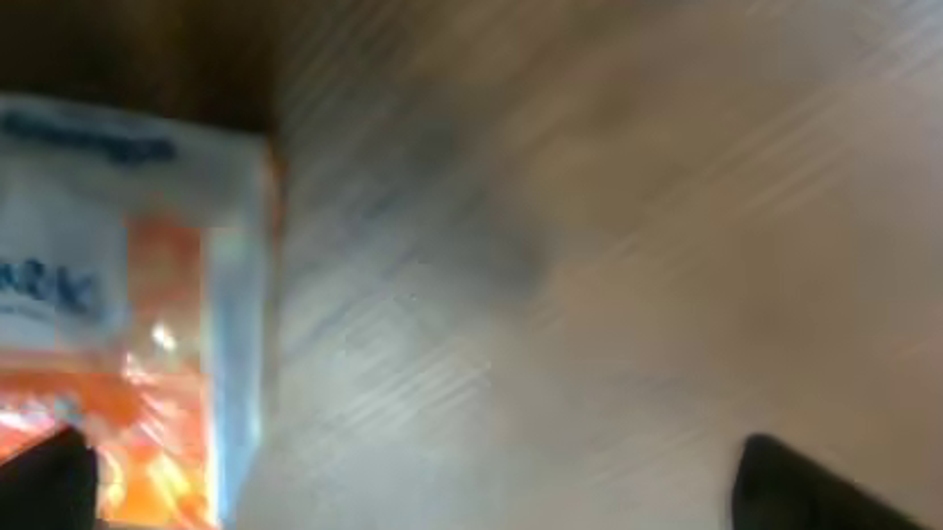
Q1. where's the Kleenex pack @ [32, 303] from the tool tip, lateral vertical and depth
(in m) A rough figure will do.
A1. 0.05 m to the left, 0.02 m up, 0.01 m forward

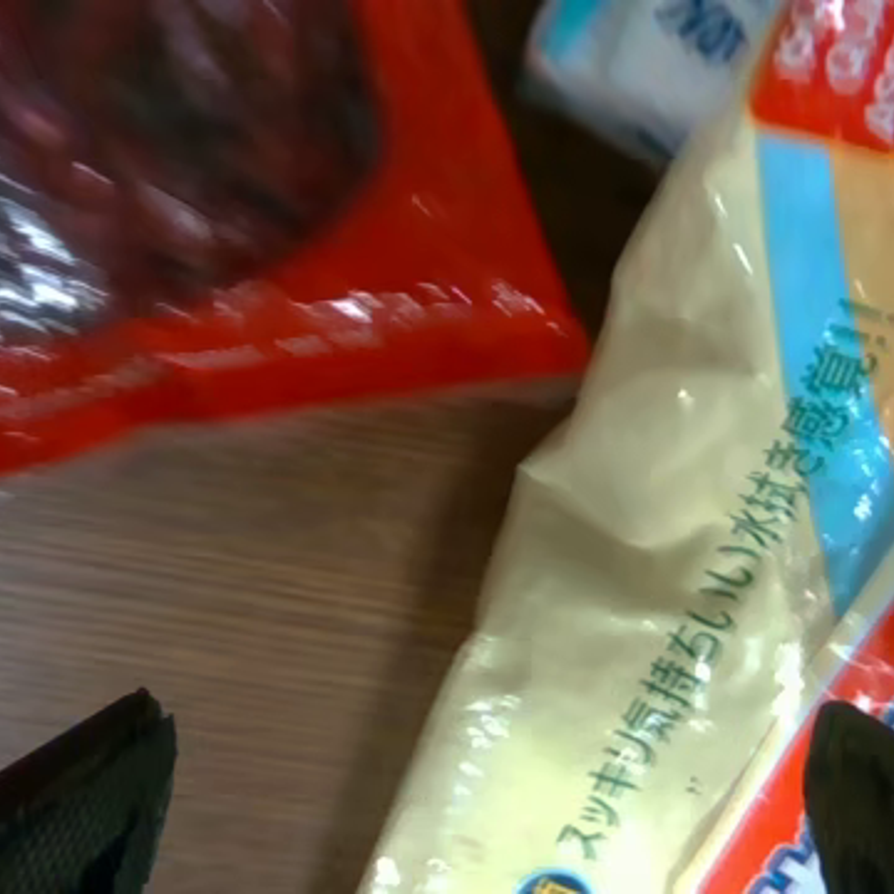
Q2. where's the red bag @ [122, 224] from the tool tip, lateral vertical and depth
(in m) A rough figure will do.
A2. 0.05 m to the left, 0.05 m up, 0.03 m forward

